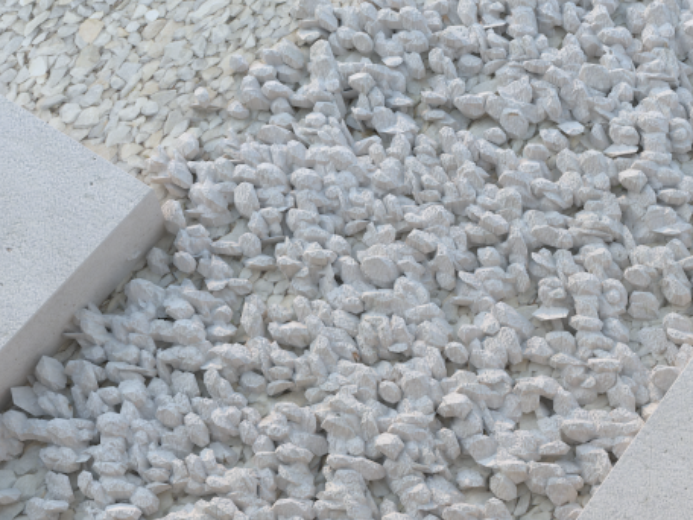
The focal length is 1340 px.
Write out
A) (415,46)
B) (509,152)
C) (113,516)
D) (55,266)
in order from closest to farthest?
(113,516)
(55,266)
(509,152)
(415,46)

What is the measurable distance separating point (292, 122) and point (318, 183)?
136 mm

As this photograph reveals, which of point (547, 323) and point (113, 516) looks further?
point (547, 323)

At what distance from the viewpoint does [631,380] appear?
2016mm

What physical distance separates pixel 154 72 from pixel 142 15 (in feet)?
0.42

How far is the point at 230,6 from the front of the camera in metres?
2.51

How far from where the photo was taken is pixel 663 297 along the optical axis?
2.12 meters

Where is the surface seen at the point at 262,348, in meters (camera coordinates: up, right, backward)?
(-0.14, -0.13, -2.09)

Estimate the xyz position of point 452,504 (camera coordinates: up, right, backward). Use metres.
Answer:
(-0.35, 0.15, -1.94)

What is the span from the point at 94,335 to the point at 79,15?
0.67 m

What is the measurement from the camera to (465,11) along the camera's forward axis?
7.92 ft

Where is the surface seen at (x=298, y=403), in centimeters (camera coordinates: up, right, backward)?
(-22, -7, -207)

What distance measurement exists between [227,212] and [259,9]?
16.9 inches

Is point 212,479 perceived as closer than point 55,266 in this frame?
Yes

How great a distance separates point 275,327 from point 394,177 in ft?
1.07

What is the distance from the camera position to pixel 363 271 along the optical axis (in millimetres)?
2154

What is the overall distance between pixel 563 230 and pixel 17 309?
0.85 meters

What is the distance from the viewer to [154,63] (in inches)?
96.6

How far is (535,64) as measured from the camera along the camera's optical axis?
2.33 meters

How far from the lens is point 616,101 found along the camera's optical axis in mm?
2296

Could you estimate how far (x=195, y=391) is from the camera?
6.81 feet

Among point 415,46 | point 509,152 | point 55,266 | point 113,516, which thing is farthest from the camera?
point 415,46
